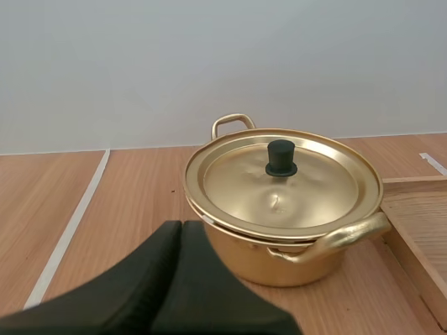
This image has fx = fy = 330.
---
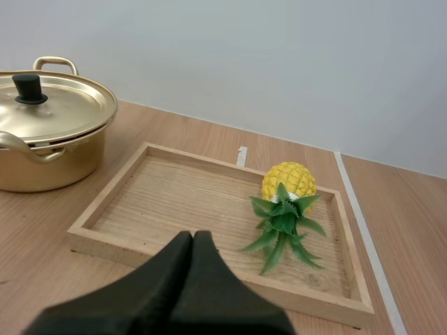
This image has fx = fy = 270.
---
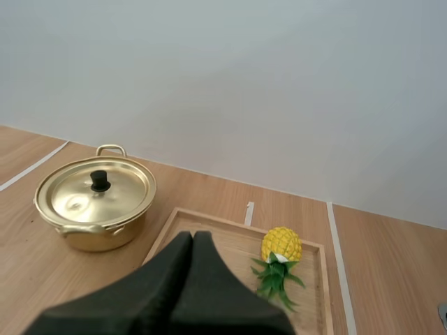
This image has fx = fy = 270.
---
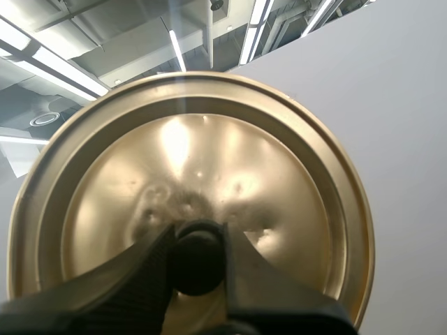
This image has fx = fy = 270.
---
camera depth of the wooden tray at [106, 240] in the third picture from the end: 22.4 cm
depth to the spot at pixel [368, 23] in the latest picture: 45.5 cm
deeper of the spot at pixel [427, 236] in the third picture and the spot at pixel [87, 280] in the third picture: The spot at pixel [427, 236] in the third picture
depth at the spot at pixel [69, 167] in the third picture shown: 44.3 cm
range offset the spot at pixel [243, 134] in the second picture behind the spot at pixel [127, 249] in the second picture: 24.6 cm
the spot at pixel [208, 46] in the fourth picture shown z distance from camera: 330.1 cm
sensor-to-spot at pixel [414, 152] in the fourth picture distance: 42.8 cm
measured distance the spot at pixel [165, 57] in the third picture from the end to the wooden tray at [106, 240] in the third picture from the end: 31.9 cm
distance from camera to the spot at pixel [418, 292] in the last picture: 42.9 cm
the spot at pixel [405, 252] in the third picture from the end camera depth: 31.2 cm
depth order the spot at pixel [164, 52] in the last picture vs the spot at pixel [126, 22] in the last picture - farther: The spot at pixel [164, 52] in the last picture
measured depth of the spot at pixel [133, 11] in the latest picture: 221.8 cm
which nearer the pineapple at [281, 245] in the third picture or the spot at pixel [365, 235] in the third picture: The pineapple at [281, 245] in the third picture
